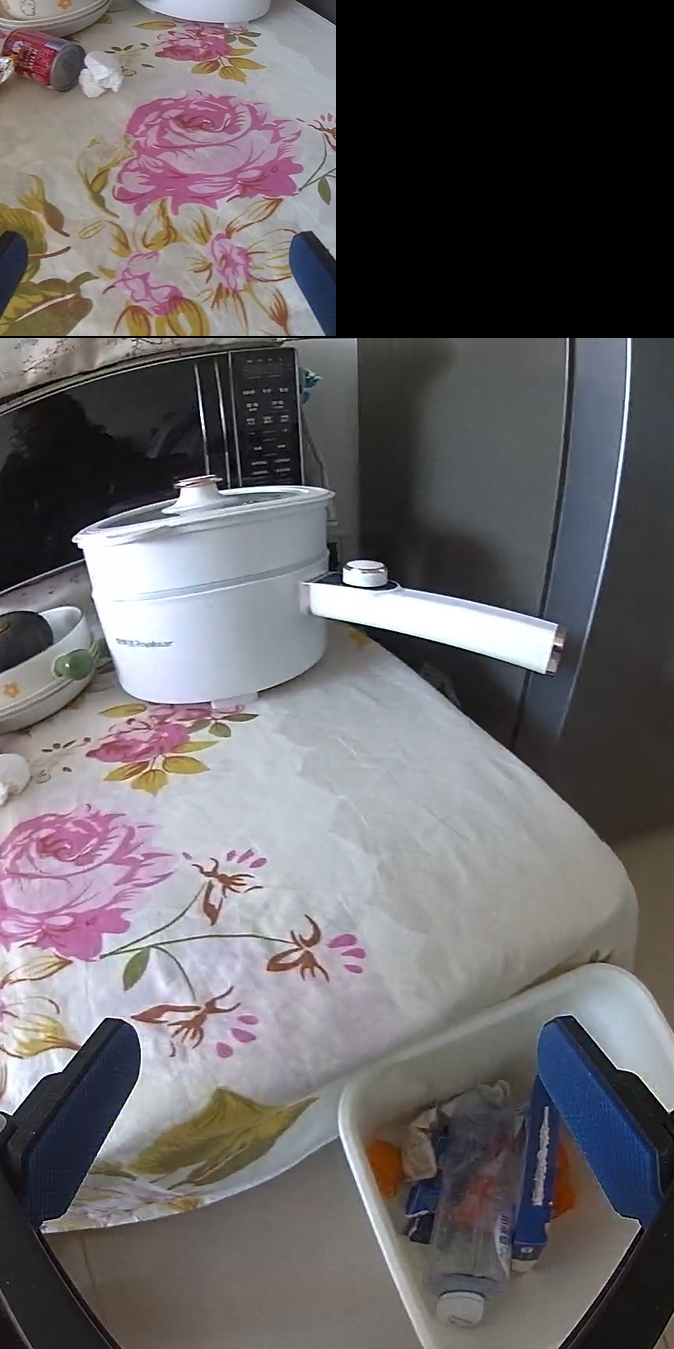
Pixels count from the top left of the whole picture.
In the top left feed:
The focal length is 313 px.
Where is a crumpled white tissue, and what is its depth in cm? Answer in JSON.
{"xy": [100, 74], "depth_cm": 27.2}
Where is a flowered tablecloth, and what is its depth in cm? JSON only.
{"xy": [171, 143], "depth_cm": 26.6}
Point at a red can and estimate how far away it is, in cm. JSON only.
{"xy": [43, 59], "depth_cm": 27.3}
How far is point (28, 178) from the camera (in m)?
0.24
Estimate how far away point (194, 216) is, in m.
0.23
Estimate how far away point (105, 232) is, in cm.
21.6
